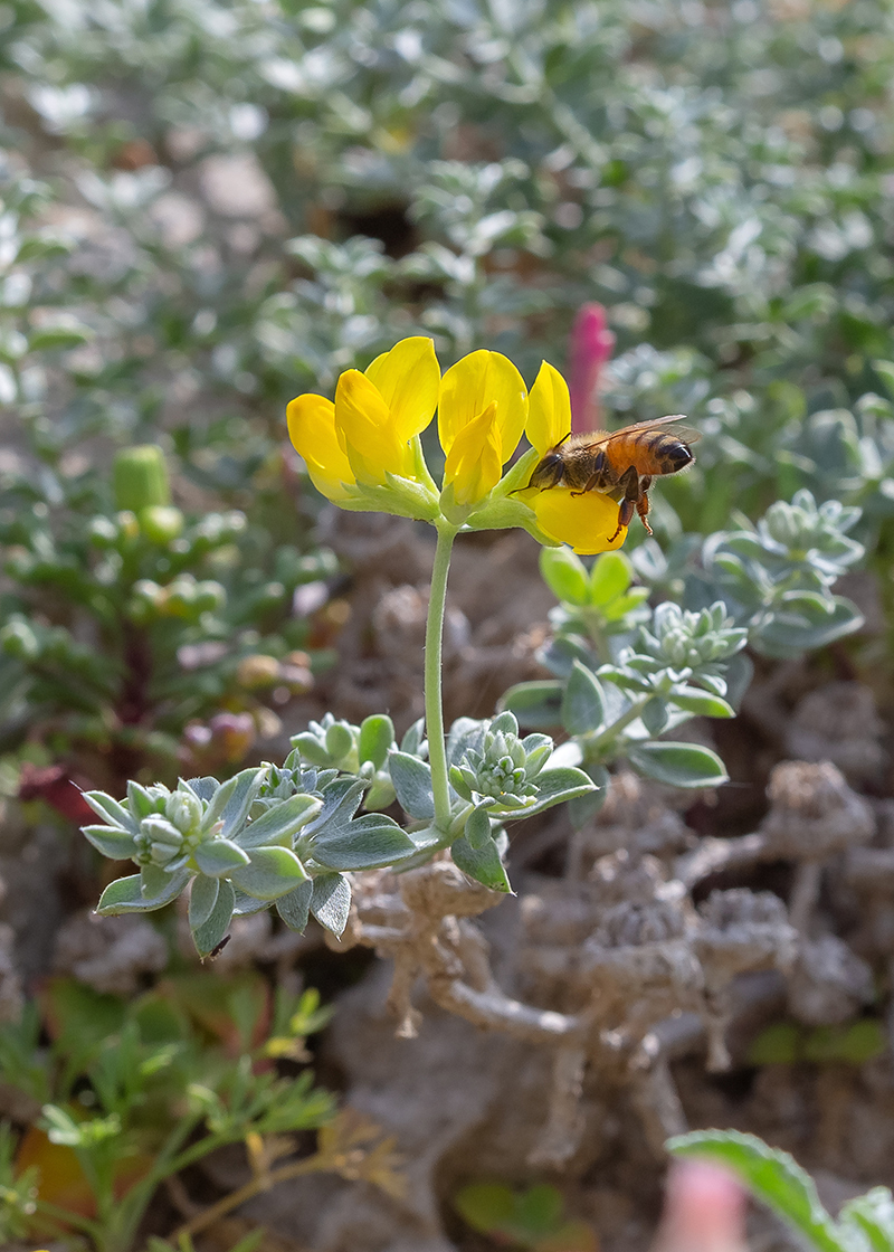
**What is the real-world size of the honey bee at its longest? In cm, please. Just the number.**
1.3

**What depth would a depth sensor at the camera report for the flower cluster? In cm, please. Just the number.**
12.3

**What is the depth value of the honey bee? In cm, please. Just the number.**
13.6

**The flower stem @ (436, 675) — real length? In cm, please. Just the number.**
2.2

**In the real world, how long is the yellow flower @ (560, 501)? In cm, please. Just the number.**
1.4

